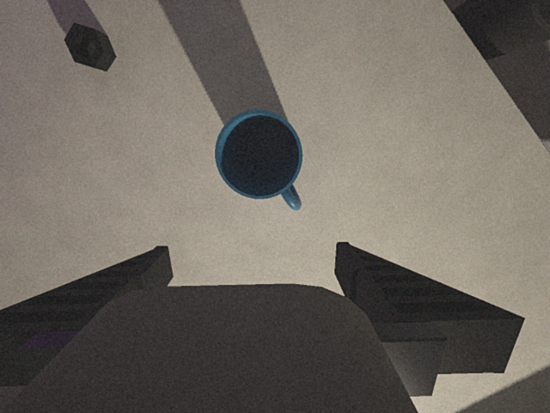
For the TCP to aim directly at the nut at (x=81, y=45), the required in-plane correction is 20.9 centimetres to the left and 15.7 centimetres up.
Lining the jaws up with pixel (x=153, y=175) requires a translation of 15.7 centimetres to the left and 0.4 centimetres up.
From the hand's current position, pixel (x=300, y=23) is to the right.
